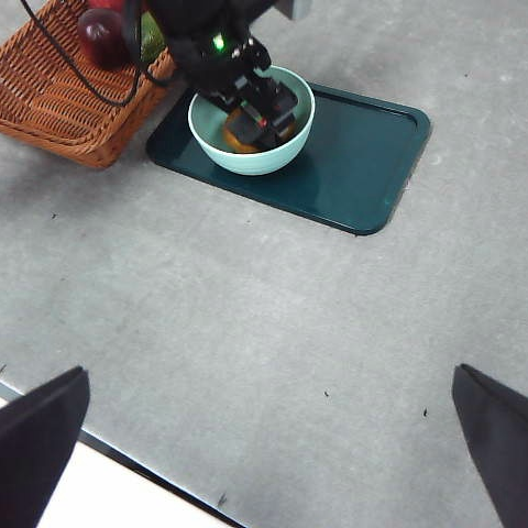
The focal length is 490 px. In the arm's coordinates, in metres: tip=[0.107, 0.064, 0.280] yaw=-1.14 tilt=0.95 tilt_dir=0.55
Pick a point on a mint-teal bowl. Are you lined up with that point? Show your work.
Mint-teal bowl: pixel (207, 118)
Where the gripper would land, going straight down: (327, 509)
Gap right in the image ≈ -0.096 m
Gap up in the image ≈ 0.336 m
Image right, in the arm's axes = (cos(yaw), sin(yaw)) = (cos(-1.14), sin(-1.14)) = (0.418, -0.909)
Image up, in the arm's axes = (-sin(yaw), cos(yaw)) = (0.909, 0.418)
Move = gap right × image right + gap up × image up = -0.096 × (0.418, -0.909) + 0.336 × (0.909, 0.418) = (0.265, 0.228) m
Goal = tip + move = (0.107, 0.064) + (0.265, 0.228) = (0.372, 0.292) m
Length of the move = √(0.265² + 0.228²) = 0.350 m
Lined up (within 0.02 m)? 0.350 ≥ 0.02, so no
